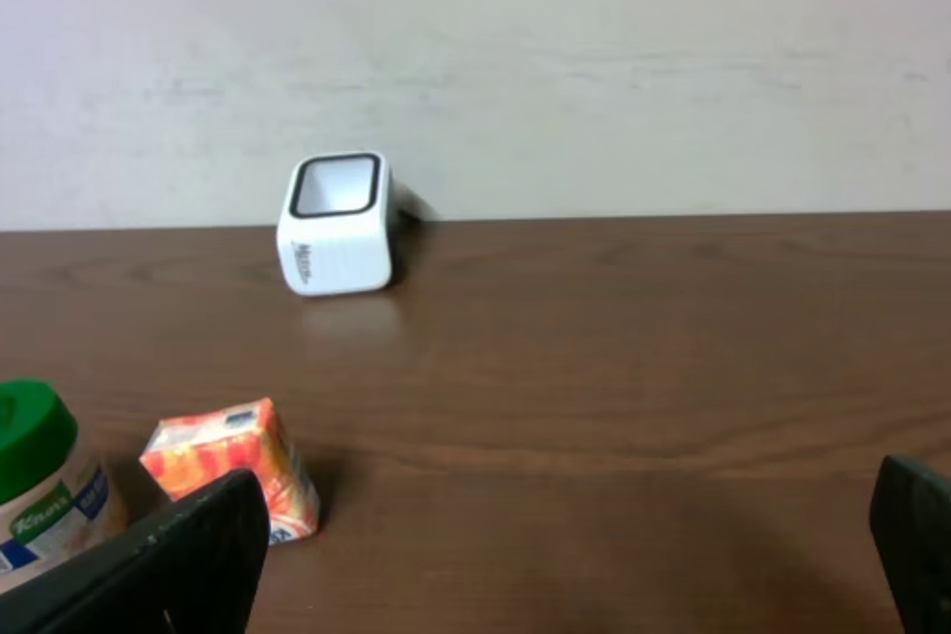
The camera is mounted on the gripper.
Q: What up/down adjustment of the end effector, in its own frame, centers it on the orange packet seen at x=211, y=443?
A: Down 0.090 meters.
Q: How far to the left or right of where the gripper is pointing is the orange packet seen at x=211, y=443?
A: Left 0.150 meters.
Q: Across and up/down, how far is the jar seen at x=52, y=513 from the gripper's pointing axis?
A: Left 0.225 meters, then down 0.123 meters.
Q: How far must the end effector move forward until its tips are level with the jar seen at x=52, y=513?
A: 0.125 meters.
